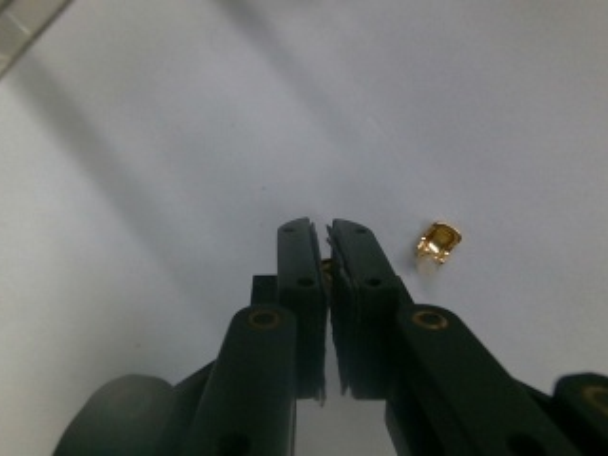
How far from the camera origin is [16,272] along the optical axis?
138 millimetres

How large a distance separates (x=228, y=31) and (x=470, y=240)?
0.10 m

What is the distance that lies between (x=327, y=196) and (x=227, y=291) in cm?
4.4

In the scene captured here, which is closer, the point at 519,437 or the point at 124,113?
the point at 519,437

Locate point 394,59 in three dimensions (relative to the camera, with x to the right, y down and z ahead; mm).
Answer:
(26, -49, 120)

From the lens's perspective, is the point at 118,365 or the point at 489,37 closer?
the point at 489,37

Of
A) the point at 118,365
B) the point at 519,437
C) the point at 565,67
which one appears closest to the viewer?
the point at 519,437

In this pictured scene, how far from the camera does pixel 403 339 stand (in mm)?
70

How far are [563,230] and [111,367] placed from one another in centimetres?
14.9

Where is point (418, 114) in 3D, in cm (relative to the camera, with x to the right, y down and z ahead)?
(3.3, -3.3, 12.1)

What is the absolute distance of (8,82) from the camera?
0.430 feet

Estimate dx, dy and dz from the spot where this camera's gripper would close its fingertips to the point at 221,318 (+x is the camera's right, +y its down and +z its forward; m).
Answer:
(-0.030, 0.023, 0.020)

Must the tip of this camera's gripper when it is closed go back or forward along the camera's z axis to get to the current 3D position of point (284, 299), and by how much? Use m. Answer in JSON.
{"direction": "back", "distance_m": 0.034}

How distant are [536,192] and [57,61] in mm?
153

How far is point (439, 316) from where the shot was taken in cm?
7.4

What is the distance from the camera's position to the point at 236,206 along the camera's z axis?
129mm

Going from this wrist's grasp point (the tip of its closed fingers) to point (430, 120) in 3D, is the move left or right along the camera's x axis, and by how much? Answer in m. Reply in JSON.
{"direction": "right", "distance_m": 0.033}

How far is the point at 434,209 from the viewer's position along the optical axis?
0.12 m

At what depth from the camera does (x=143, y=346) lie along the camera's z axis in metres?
0.14

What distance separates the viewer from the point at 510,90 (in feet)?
0.39

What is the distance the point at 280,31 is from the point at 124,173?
0.216 feet

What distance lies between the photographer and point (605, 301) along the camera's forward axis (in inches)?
4.82

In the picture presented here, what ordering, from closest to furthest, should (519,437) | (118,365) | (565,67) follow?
(519,437) → (565,67) → (118,365)

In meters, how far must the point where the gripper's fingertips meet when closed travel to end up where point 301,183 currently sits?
0.03

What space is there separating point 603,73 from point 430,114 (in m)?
0.05

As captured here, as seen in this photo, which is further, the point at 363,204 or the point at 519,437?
the point at 363,204

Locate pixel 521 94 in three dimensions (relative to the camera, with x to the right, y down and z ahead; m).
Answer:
(0.061, -0.038, 0.118)
